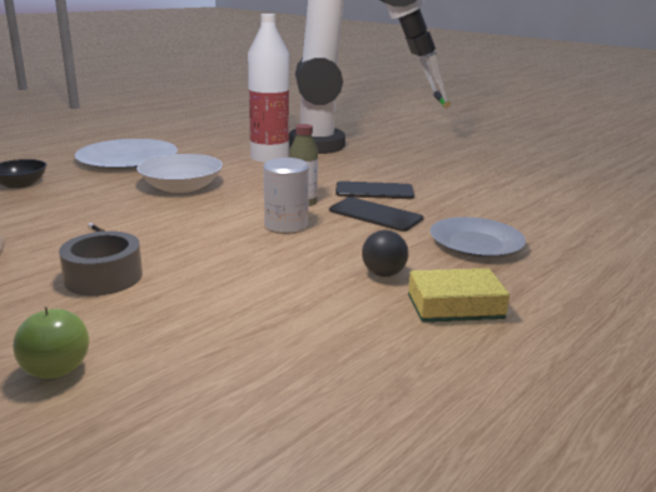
- pixel (343, 438) depth estimate: 58 centimetres
- the phone near (377, 214) observed depth: 107 centimetres
- distance between the phone near (377, 214) and the bowl near (18, 168): 73 centimetres
